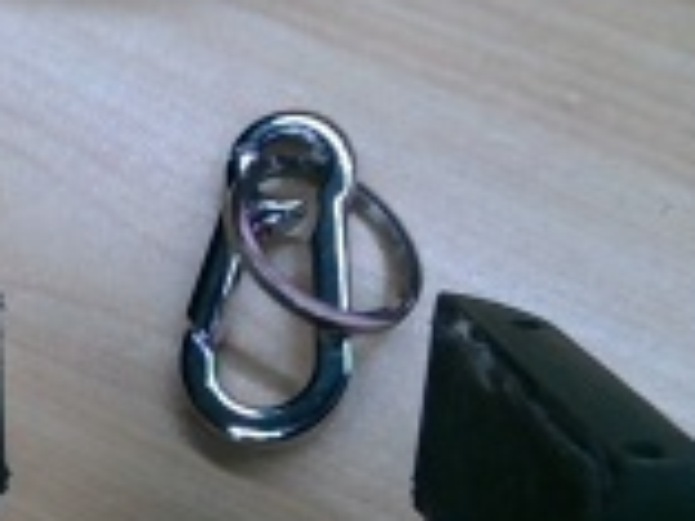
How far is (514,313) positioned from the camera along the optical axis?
101 millimetres

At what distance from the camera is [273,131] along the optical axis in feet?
0.464

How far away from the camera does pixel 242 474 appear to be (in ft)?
0.426

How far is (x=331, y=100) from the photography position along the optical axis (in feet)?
0.499

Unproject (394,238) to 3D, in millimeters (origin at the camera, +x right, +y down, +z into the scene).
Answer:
(6, -3, 146)

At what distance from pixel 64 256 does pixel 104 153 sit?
17mm

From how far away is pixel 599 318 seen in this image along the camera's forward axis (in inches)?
5.87

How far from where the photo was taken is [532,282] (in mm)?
149

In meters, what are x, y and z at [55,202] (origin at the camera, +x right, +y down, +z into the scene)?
(-0.042, -0.009, 0.137)

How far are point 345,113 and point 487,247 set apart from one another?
0.095 feet

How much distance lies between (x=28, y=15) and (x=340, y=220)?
58mm

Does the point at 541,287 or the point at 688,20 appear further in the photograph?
the point at 688,20

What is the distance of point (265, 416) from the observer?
0.418 feet

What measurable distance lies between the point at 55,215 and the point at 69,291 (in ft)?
0.039

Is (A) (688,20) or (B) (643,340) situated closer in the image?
(B) (643,340)

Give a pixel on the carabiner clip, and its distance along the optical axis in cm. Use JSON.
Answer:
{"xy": [287, 278], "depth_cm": 14.1}

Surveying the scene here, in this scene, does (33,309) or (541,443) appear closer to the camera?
(541,443)

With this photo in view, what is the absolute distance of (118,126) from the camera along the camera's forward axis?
14.3 cm
